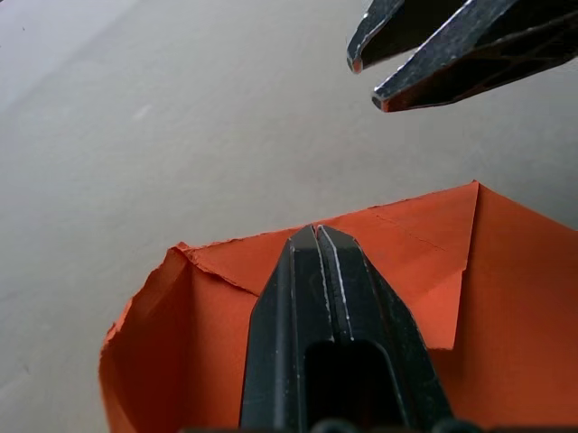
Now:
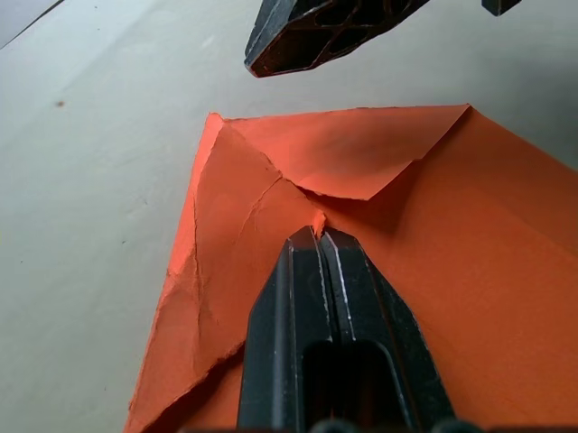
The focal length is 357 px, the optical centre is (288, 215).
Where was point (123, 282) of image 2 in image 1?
out of view
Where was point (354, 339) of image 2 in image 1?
on the gripper
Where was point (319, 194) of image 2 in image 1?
hidden
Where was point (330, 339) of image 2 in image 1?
on the gripper
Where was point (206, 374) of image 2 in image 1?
out of view
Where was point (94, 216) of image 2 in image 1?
out of view
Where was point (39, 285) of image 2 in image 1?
out of view
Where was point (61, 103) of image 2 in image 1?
out of view
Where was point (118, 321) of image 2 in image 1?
out of view
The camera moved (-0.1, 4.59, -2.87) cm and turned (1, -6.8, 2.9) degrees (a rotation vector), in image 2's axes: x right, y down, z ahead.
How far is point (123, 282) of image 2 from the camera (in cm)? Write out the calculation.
Match in image 1: out of view, so can't triangulate
Depth by eye ≈ 10.5 cm
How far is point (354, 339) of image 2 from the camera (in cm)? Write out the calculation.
Match in image 1: it moves with the camera, so can't triangulate
Depth by eye ≈ 5.7 cm
